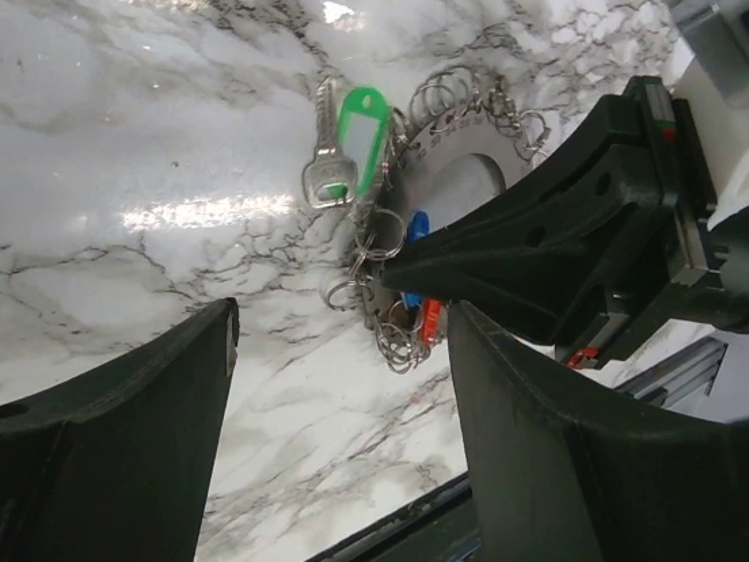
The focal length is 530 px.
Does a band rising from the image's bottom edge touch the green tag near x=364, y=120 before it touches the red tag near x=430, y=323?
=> no
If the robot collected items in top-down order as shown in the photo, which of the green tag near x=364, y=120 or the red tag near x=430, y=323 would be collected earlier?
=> the green tag
